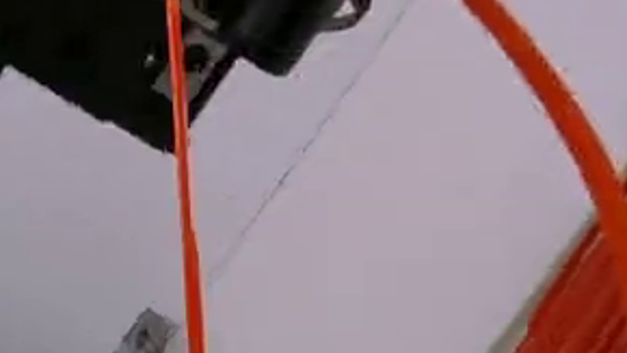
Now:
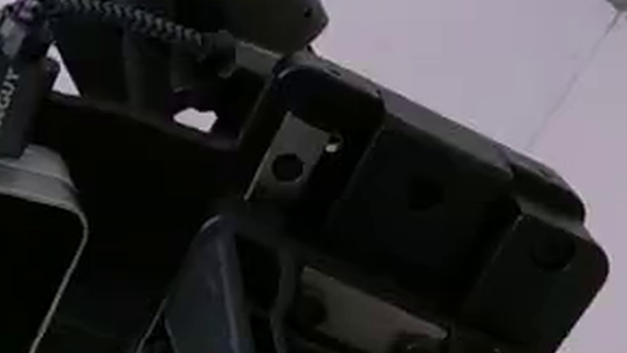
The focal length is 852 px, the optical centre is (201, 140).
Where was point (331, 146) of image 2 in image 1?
moved
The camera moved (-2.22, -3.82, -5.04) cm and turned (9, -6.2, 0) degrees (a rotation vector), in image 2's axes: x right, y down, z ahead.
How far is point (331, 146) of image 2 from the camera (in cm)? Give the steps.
In image 1: it moved, so can't triangulate
Estimated depth ≈ 16.0 cm
